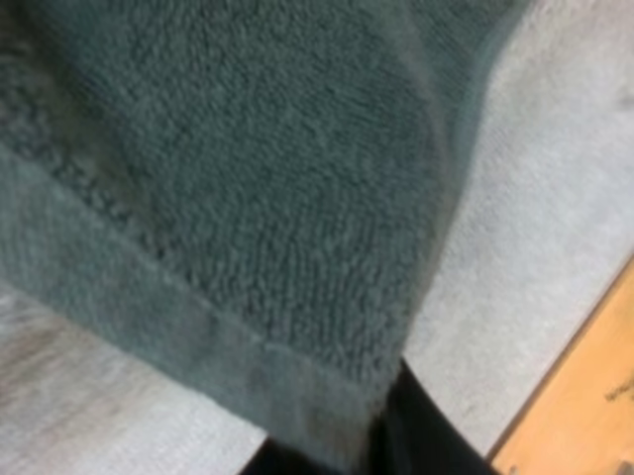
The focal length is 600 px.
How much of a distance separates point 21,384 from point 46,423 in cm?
1.2

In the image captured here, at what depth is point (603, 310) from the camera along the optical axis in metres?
0.29

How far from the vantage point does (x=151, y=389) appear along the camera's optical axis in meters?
0.16

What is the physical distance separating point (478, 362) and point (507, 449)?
46 millimetres

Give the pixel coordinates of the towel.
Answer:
(258,178)

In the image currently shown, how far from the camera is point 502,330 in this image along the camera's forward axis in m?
0.25

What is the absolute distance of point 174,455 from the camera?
0.560 ft

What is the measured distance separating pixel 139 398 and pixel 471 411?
0.14 m

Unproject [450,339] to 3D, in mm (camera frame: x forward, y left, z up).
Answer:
(231, -46, -35)

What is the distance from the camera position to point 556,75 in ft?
0.81

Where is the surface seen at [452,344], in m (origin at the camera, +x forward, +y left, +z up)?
(0.233, -0.047, -0.037)

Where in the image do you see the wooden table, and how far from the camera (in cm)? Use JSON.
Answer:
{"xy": [584, 396], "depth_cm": 29.2}

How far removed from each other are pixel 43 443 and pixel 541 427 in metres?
0.21

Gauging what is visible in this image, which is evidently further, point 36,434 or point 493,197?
point 493,197

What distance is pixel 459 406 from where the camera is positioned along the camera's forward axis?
24.0cm

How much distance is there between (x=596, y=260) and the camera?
0.29 meters

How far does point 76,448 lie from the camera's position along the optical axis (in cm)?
15.5

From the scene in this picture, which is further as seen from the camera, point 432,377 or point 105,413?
point 432,377
